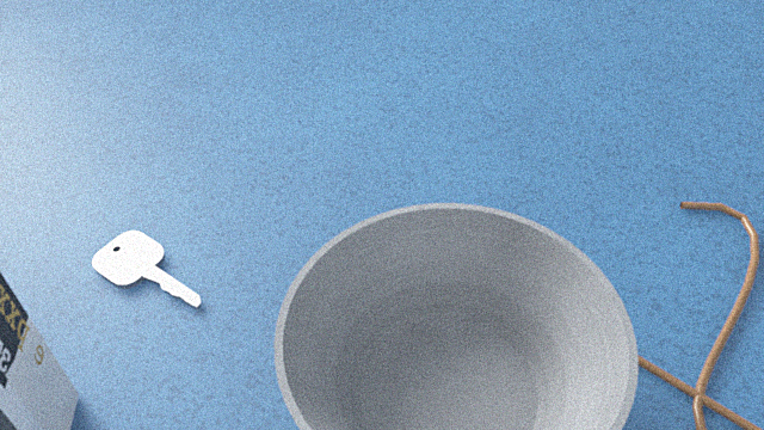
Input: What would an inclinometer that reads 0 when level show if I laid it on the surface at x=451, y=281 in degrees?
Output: 59°
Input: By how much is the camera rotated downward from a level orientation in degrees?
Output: 47°
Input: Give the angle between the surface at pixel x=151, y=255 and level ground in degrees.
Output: 0°
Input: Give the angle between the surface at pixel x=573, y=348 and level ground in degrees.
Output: 59°
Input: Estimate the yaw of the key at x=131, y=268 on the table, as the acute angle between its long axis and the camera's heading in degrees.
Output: 52°
